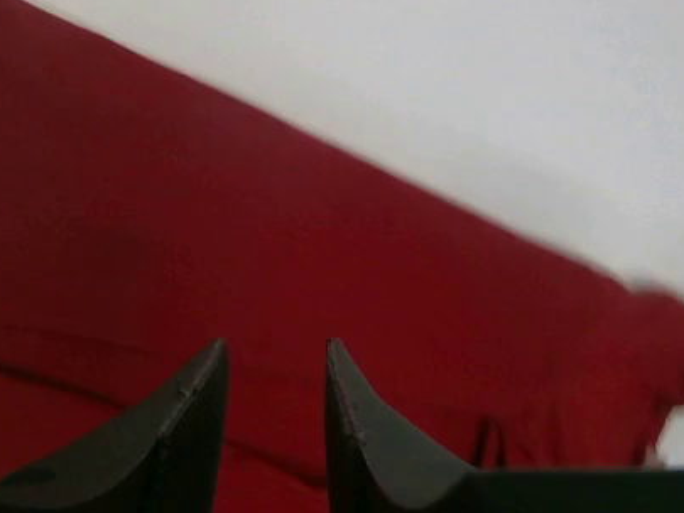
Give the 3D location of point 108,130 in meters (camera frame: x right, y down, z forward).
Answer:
(-0.086, -0.046, 0.241)

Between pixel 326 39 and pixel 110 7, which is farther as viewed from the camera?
pixel 326 39

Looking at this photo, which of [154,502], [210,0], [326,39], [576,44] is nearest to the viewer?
[154,502]

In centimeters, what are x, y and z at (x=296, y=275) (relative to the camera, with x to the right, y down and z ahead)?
(-2.1, 0.9, 30.7)

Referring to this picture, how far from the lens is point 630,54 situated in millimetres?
431

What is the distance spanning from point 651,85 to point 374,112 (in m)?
0.236

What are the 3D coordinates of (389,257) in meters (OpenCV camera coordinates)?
(0.023, 0.001, 0.338)

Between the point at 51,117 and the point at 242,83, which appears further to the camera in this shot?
the point at 242,83

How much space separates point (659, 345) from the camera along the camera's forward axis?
0.506 meters

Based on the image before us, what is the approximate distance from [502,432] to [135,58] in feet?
1.021

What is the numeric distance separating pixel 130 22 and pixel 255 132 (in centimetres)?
6.6

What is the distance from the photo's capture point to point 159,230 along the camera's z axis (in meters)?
0.260

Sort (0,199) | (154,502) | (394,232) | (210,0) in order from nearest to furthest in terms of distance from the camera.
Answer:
(154,502)
(0,199)
(210,0)
(394,232)

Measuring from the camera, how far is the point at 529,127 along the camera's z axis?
1.272 feet

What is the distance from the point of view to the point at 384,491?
2.70 inches

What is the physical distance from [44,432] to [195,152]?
12.5 cm

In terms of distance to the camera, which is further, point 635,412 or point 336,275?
point 635,412

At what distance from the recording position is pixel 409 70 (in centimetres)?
32.6

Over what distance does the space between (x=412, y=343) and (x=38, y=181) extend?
0.690ft

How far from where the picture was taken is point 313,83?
295 millimetres

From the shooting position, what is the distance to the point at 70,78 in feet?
0.752

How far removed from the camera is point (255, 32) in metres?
0.273

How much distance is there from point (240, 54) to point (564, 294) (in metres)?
0.272
